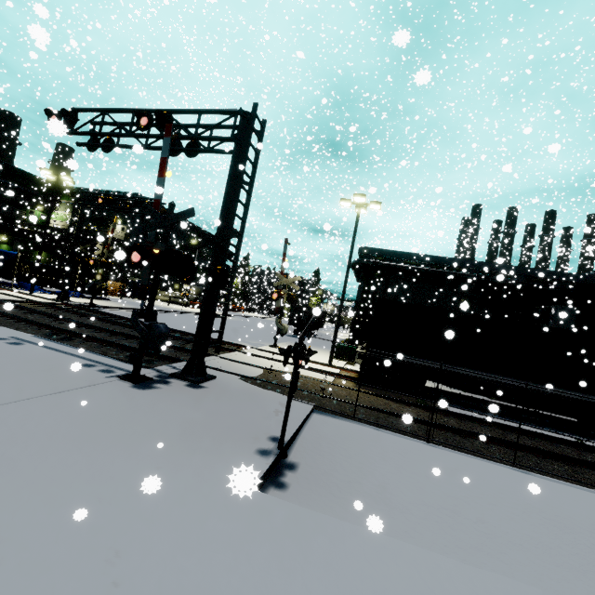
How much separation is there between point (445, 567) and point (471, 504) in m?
2.68

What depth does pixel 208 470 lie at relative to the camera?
4746 mm

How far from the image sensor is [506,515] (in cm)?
560

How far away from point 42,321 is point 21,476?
47.2 feet

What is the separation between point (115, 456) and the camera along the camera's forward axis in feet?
15.2

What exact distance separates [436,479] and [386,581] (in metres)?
3.76

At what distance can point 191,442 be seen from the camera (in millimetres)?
5527

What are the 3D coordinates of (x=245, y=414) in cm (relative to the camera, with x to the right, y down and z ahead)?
(-128, 290, 739)

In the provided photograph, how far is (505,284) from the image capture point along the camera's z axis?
2712cm

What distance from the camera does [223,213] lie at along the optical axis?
31.8ft

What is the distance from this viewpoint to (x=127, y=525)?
3385 mm

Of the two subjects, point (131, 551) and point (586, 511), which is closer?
point (131, 551)

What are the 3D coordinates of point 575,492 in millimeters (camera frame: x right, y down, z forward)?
(6522, 4562, 6969)

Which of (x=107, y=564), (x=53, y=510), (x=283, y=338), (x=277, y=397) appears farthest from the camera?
(x=283, y=338)

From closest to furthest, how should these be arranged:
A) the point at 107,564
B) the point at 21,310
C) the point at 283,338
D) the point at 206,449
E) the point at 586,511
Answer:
the point at 107,564 < the point at 206,449 < the point at 586,511 < the point at 21,310 < the point at 283,338

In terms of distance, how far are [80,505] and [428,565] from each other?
428 centimetres

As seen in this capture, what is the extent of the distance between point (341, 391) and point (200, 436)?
6610 mm

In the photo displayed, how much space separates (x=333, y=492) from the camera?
18.2 feet

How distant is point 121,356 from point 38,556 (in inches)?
372

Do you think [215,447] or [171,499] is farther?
[215,447]

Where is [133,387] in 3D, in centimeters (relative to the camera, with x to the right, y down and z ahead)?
(-429, 235, 778)

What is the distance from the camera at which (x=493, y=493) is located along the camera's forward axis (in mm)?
6223
